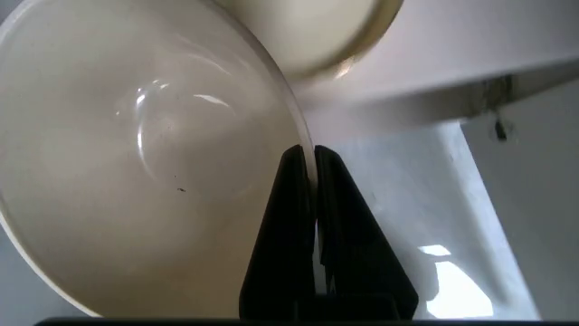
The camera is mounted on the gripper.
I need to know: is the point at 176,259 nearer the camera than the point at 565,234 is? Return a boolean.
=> True
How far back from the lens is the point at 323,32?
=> Approximately 23.2 centimetres.
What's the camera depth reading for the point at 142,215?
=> Approximately 18.5 centimetres.
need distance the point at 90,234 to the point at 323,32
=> Approximately 21.2 centimetres.
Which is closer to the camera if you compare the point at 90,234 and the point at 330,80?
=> The point at 90,234.
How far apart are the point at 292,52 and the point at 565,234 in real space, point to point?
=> Approximately 34.3 centimetres.
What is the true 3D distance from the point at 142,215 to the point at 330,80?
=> Approximately 16.5 centimetres.
